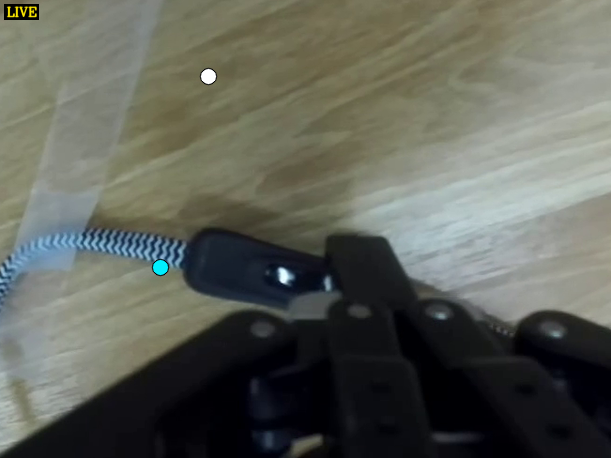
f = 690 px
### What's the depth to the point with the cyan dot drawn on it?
about 19.3cm

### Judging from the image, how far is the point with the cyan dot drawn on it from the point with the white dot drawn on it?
about 5.6cm

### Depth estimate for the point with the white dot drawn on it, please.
about 17.2cm

